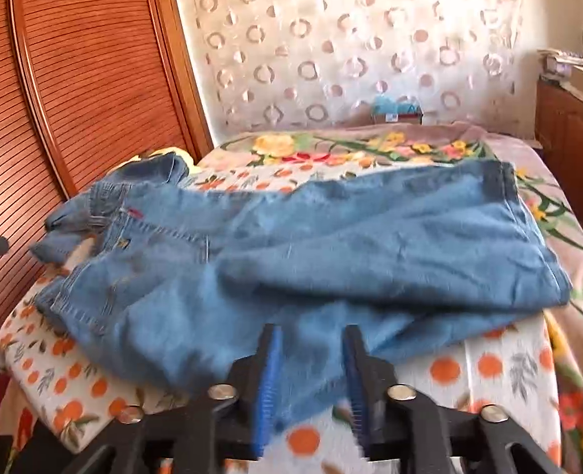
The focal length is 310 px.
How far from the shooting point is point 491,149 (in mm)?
1000

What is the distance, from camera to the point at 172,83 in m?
1.188

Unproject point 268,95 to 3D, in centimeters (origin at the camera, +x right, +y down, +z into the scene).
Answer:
(-17.2, -99.5, 200.9)

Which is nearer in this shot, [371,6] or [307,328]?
[307,328]

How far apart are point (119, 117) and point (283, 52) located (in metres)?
1.271

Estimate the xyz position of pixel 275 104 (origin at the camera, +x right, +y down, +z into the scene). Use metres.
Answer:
(-0.119, -0.935, 2.039)

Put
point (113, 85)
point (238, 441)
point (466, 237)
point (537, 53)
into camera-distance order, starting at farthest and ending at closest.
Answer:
point (537, 53)
point (113, 85)
point (466, 237)
point (238, 441)

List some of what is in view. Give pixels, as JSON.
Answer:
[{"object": "jeans", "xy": [314, 240]}]

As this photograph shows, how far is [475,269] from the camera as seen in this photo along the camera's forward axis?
0.191 metres

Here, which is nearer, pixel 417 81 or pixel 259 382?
pixel 259 382

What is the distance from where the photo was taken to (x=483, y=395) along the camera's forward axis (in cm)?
13.8

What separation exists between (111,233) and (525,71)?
2.189 m

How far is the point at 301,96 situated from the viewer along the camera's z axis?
1949 mm

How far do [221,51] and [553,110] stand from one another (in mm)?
2193

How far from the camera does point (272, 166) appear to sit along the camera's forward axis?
487 mm

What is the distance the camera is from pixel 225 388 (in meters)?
0.074

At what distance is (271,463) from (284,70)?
2128 mm

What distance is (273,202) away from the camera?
0.320 metres
